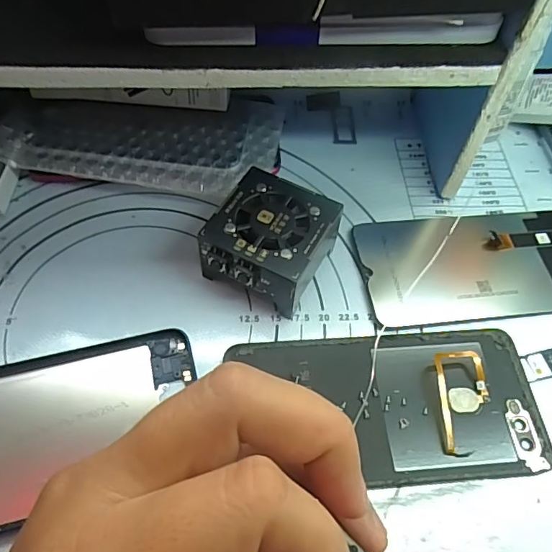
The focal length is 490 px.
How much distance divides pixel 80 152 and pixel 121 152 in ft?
0.078

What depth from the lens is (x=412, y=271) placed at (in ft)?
0.909

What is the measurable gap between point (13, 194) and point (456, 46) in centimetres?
25.9

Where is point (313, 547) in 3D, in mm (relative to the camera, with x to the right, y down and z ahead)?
(8, 61, 109)

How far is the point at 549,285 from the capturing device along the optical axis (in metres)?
0.277

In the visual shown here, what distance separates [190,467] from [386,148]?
0.897ft

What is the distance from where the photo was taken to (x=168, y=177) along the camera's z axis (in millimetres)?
287

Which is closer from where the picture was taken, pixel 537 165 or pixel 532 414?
pixel 532 414

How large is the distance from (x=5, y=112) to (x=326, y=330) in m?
0.234

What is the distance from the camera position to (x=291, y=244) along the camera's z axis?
0.244m

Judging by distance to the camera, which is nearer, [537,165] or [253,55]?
[253,55]

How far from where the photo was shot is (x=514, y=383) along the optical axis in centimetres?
24.5

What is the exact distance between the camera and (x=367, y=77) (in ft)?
0.772

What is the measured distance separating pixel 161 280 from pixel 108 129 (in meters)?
0.105

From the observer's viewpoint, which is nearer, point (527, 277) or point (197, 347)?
point (197, 347)

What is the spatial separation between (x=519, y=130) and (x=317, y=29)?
19.8 centimetres

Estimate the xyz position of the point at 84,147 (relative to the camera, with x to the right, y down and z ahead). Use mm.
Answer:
(-114, -76, 292)

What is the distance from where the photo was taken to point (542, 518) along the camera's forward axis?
21.3 centimetres

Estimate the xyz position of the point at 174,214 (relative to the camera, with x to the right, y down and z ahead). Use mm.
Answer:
(-61, -37, 294)

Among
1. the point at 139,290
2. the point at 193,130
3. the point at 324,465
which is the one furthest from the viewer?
the point at 193,130

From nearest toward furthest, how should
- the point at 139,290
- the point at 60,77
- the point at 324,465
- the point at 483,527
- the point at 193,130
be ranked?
the point at 324,465 < the point at 483,527 < the point at 60,77 < the point at 139,290 < the point at 193,130

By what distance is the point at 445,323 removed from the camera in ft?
0.863

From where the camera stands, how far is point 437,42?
233 millimetres
